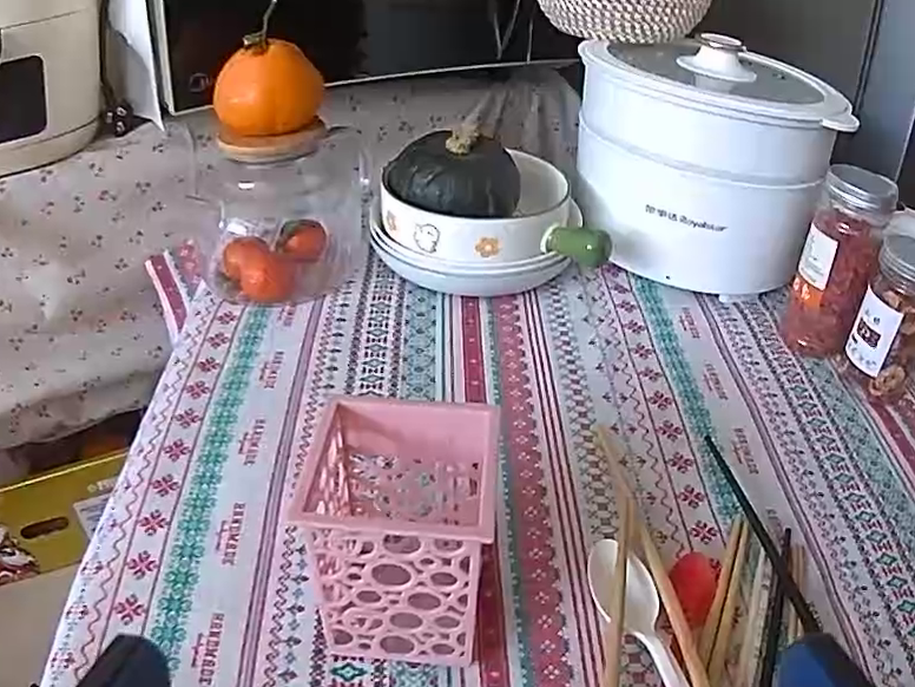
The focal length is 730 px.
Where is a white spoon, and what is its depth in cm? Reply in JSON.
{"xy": [643, 599], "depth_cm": 35.6}
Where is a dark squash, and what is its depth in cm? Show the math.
Position in the image: (459, 171)
Endpoints: (384, 172), (519, 172)
Size in the image = 519 - 384 = 135 px
True size ≈ 10.3 cm
Depth = focal length × true size / size in the image = 730 × 10.3 / 135 = 55.7 cm
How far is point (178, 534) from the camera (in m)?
0.373
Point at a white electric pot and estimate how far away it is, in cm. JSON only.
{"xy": [702, 161], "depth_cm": 48.8}
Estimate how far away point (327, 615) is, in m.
0.308
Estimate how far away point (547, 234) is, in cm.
52.5
